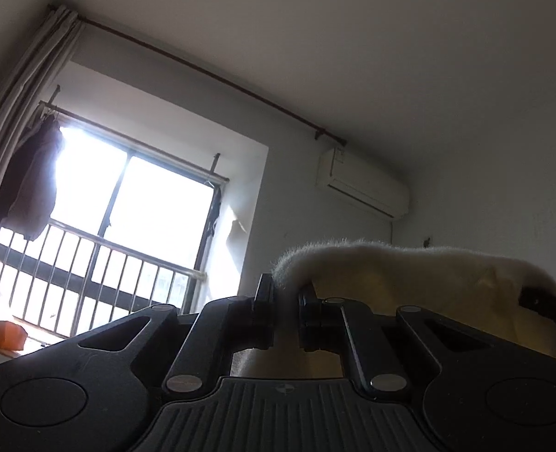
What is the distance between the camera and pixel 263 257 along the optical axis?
79.39 inches

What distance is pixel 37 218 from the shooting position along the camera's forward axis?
67.72 inches

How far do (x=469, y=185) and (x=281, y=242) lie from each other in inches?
51.43

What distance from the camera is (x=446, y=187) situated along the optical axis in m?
2.208

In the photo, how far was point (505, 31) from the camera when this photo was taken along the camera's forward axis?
128.6cm

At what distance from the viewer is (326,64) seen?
72.11 inches

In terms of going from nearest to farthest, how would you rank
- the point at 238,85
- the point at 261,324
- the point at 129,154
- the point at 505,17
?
the point at 261,324 < the point at 505,17 < the point at 238,85 < the point at 129,154

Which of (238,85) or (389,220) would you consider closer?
(238,85)

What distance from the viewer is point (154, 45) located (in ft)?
6.187

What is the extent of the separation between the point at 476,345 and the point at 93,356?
9.4cm

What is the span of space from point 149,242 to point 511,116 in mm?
2715

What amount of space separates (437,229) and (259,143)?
1.348 metres

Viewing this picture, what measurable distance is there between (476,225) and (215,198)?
1.860 metres

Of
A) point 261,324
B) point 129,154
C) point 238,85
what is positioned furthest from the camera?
point 129,154

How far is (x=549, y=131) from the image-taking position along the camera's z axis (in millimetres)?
1513

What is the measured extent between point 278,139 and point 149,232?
1.185 metres

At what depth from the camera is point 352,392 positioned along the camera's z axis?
0.062 meters

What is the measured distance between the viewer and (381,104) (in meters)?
2.038

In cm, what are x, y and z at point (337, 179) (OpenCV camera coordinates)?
(39.3, -30.9, 224.2)

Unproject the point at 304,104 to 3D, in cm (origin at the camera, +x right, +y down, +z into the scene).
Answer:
(17.6, -81.1, 220.0)

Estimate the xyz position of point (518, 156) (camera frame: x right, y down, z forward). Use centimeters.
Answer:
(148.6, -40.8, 170.8)

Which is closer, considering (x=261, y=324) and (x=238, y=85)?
(x=261, y=324)

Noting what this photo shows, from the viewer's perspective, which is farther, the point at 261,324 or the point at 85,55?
the point at 85,55
